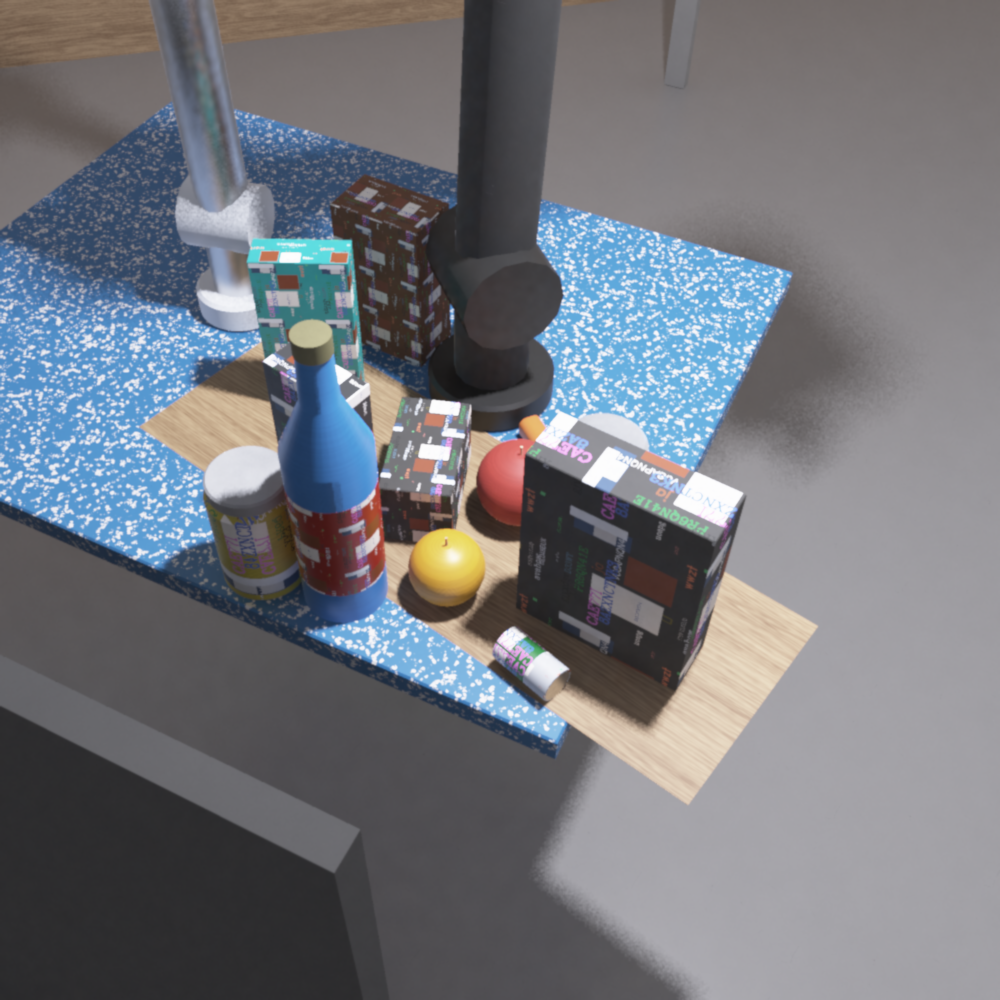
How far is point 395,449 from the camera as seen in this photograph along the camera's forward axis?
1.023 m

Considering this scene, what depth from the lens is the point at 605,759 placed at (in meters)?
1.741

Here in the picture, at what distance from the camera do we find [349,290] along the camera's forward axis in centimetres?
104.9

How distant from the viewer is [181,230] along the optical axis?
3.783 ft

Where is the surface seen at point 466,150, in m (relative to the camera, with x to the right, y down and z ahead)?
(-0.029, -0.298, 0.944)

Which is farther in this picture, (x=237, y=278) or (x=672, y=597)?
(x=237, y=278)

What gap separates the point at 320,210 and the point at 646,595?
29.78 inches

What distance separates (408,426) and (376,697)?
865 mm

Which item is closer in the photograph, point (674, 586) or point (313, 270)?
point (674, 586)

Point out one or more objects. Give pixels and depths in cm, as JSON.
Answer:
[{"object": "box", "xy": [393, 267], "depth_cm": 111.8}]

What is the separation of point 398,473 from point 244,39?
2.666 metres

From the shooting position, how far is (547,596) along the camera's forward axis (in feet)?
3.130

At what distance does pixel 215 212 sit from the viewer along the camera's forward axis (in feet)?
3.727

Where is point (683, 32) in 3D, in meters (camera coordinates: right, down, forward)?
(0.495, -1.261, 2.986)

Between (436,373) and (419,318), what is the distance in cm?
6.1

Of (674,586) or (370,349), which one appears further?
(370,349)

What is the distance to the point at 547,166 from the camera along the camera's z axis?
283.5 cm

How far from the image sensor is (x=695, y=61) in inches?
126.37
